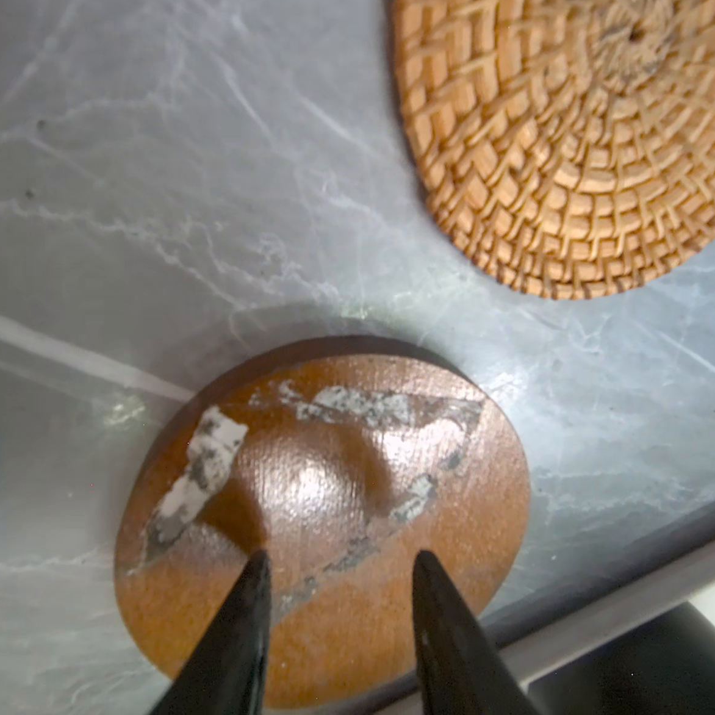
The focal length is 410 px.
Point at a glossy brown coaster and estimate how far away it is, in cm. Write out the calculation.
Pixel: (372, 454)
Edge pixels: (151, 659), (477, 387)
Span in the image = √((477 − 151)² + (659 − 387)²) = 425 px
Actual span ≈ 10.5 cm
Distance = focal length × actual span / span in the image = 410 × 10.5 / 425 = 10.1 cm
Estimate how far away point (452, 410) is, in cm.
10.0
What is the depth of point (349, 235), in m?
0.091
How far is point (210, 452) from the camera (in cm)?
8.8
